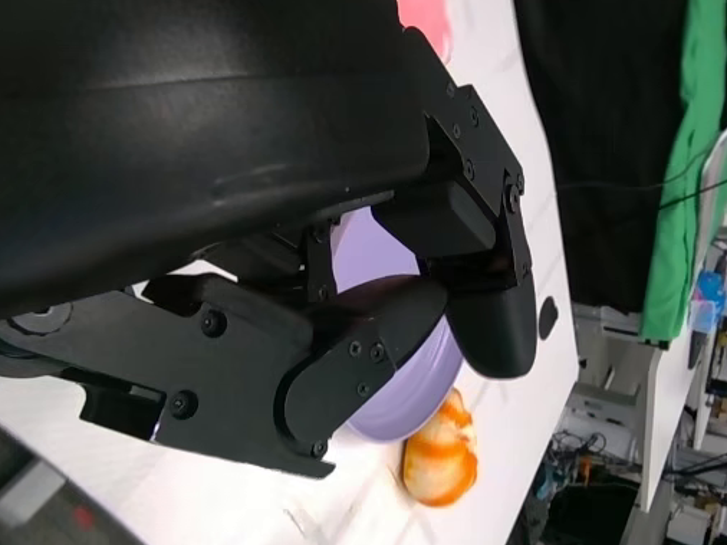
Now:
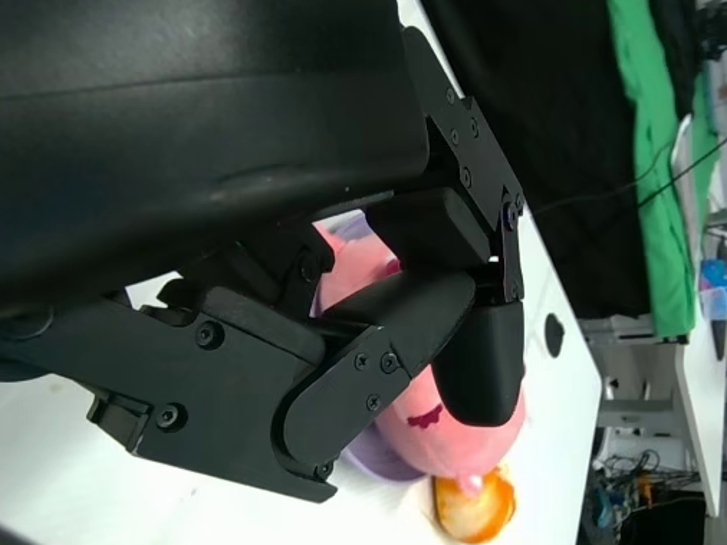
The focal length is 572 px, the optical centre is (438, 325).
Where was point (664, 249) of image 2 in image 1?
[672, 255]
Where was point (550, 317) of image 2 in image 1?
[548, 299]
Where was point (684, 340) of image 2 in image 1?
[665, 345]
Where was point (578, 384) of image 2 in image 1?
[557, 367]
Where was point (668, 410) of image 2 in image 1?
[630, 405]
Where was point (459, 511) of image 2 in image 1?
[423, 474]
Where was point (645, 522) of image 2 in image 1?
[578, 499]
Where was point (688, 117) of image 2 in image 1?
out of view
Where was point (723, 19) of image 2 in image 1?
out of view
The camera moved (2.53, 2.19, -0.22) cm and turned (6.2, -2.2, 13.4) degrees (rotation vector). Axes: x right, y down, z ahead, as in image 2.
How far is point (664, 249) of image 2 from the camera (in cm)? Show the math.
Same point in image 1: (672, 255)
Lens distortion: small
Without the rotation = (672, 255) rotated by (-6.2, 2.2, -13.4) degrees = (679, 261)
Shift in x = 679 − 664 = 15 px
Pixels from centre = 679 − 438 = 241 px
Depth = (focal length × move right − pixels from centre × move ahead) / shift = (572 × 2.53 − 241 × (-0.22)) / 15 = (1447.16 − (-53.02)) / 15 = 1500.18 / 15 = 100.0 cm
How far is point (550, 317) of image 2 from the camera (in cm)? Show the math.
Same point in image 1: (548, 299)
Lens distortion: small
Without the rotation = (548, 299) rotated by (-6.2, 2.2, -13.4) degrees = (569, 333)
Shift in x = 569 − 550 = 19 px
Pixels from centre = 569 − 438 = 131 px
Depth = (focal length × move right − pixels from centre × move ahead) / shift = (572 × 2.53 − 131 × (-0.22)) / 19 = (1447.16 − (-28.82)) / 19 = 1475.98 / 19 = 77.7 cm
